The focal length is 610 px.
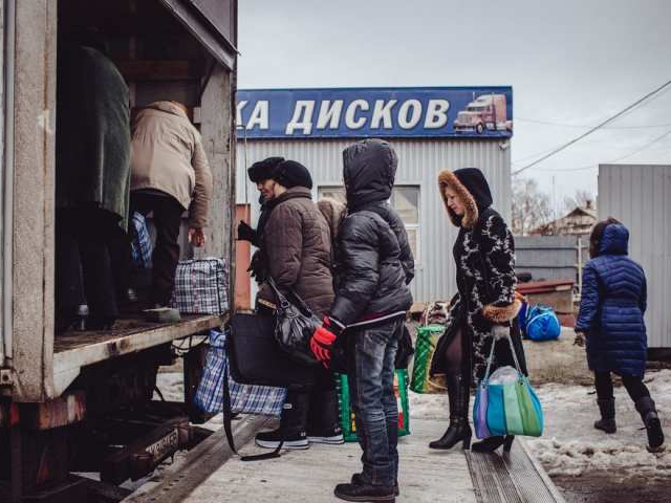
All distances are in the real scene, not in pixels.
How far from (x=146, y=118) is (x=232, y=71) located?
3.23 feet

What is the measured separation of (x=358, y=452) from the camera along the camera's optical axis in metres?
3.71

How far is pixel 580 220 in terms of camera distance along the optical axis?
147 ft

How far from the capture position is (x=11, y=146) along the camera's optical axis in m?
2.22

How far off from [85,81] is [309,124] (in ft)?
28.2

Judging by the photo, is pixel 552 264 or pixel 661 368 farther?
pixel 552 264

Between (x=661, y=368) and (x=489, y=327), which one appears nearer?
(x=489, y=327)

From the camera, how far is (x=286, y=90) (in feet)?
37.2

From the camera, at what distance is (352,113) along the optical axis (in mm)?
11331

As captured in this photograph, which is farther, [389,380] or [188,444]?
[188,444]

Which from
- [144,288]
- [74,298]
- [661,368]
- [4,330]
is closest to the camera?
[4,330]

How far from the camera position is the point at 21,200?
2.23m

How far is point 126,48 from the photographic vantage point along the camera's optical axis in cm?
532

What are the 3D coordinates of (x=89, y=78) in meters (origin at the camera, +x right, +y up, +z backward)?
(-1.19, 0.84, -2.95)

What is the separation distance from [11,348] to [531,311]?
7.17m

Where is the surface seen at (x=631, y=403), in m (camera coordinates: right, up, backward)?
(3.28, -1.69, -6.81)

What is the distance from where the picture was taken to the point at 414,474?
3.31m

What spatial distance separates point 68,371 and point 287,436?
1674 millimetres

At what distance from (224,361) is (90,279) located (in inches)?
35.9

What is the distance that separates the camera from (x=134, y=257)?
4.09 m

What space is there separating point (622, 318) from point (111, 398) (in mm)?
4024

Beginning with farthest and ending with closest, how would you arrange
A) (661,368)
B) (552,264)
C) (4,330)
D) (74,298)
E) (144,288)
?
1. (552,264)
2. (661,368)
3. (144,288)
4. (74,298)
5. (4,330)

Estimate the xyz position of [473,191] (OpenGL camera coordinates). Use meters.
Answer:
(0.89, 0.39, -3.98)
